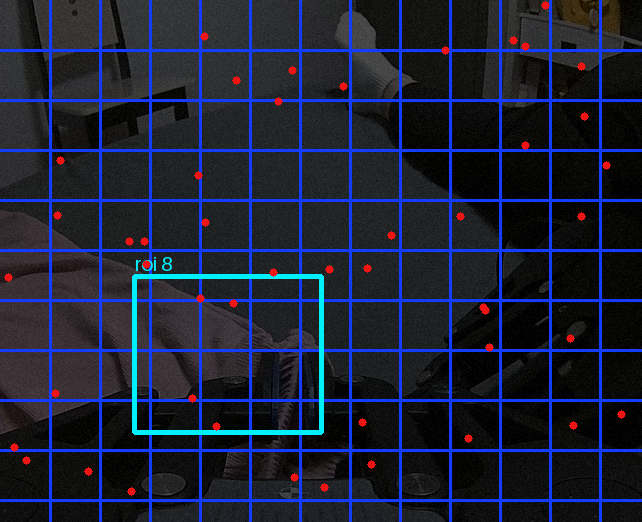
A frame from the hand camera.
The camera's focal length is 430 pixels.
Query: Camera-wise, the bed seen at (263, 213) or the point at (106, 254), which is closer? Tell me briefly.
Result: The point at (106, 254) sits closer.
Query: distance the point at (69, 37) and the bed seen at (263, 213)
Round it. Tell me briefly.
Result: Around 143 centimetres.
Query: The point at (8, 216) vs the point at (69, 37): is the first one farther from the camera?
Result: no
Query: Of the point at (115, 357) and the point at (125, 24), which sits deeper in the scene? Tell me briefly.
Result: The point at (125, 24) is the more distant one.
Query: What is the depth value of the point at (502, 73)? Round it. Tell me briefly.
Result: Approximately 209 centimetres.
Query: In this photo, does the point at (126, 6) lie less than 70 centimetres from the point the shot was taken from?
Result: no
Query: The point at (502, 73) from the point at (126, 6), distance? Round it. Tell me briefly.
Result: They're about 188 centimetres apart.
